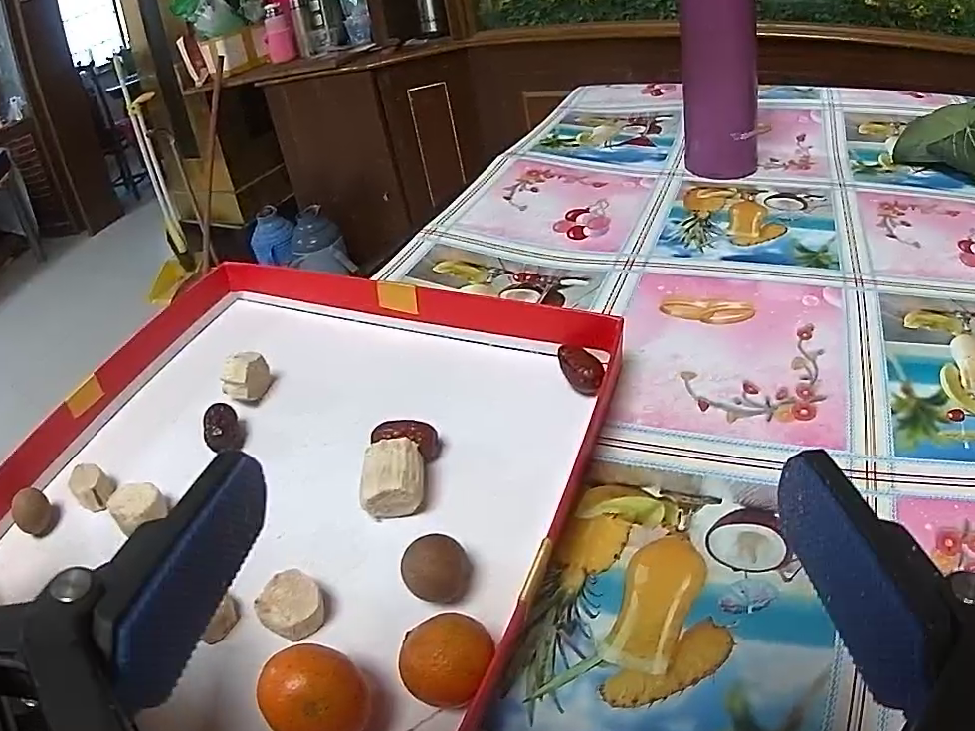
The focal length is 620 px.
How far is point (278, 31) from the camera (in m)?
1.620
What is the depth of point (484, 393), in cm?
28.8
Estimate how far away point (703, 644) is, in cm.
17.1
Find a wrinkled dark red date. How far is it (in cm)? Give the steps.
Position in the image: (402, 428)
Opposite edges: (377, 424), (439, 447)
Size in pixels = √((439 - 377)² + (447 - 424)²) = 66 px
True size ≈ 2.8 cm
Distance from the camera = focal length · true size / size in pixels = 620 · 2.8 / 66 = 26.3 cm
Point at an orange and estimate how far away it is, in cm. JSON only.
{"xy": [446, 656], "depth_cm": 15.2}
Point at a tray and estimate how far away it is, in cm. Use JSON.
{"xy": [357, 351], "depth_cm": 32.3}
